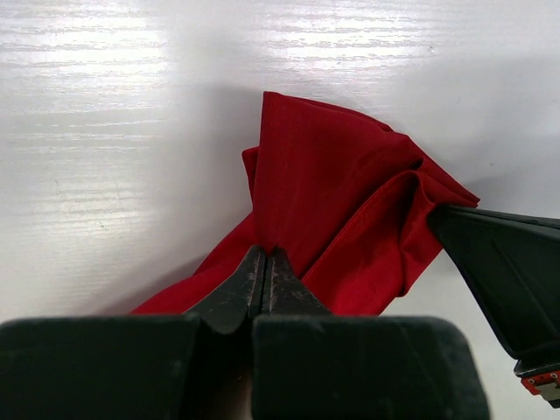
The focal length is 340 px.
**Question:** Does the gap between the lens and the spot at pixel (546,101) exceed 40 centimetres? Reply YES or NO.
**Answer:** NO

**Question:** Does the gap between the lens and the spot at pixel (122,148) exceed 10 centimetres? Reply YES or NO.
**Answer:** YES

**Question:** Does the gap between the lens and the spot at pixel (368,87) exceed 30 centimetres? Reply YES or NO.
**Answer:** NO

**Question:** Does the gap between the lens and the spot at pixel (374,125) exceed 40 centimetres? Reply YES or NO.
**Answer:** NO

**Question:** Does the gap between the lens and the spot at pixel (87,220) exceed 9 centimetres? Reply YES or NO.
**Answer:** YES

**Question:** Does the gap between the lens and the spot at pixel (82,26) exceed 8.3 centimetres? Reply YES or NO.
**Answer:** YES

